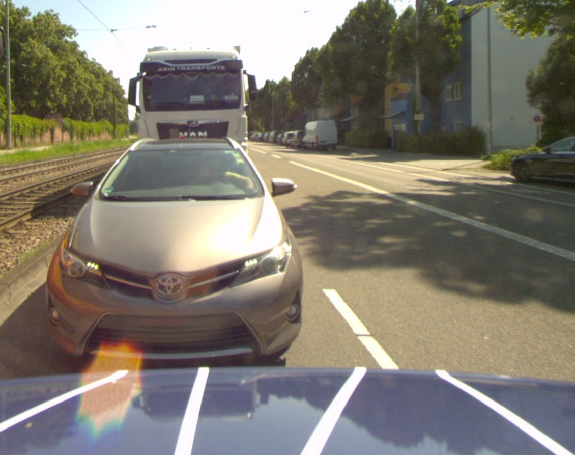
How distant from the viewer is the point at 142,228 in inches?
133

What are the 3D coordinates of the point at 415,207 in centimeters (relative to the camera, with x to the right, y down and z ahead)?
(247, -47, 1005)

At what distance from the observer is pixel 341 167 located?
67.5ft

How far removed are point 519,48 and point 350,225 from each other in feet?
99.8

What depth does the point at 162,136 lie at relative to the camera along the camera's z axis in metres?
9.59

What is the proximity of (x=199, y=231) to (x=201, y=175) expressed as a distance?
160 cm

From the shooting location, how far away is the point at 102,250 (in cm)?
309

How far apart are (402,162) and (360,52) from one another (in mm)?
17217

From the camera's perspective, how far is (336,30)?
1640 inches

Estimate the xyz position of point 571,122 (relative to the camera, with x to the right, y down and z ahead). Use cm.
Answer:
(1207, -478, 2224)

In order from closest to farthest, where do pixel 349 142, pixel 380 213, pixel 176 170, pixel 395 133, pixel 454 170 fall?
pixel 176 170 → pixel 380 213 → pixel 454 170 → pixel 395 133 → pixel 349 142

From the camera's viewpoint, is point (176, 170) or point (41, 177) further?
point (41, 177)

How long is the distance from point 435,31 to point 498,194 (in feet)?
68.3

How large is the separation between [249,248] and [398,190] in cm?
1002

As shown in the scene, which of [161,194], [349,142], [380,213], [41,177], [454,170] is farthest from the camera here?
[349,142]

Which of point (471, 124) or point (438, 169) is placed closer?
point (438, 169)

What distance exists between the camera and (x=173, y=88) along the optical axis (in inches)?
450

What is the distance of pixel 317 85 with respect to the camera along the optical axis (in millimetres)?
60084

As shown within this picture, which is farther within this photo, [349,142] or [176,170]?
[349,142]

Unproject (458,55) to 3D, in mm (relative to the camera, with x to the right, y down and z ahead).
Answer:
(11874, -12297, 33924)

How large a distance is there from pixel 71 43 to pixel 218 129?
5876 cm

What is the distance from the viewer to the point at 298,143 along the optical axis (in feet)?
163

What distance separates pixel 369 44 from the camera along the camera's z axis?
126 feet
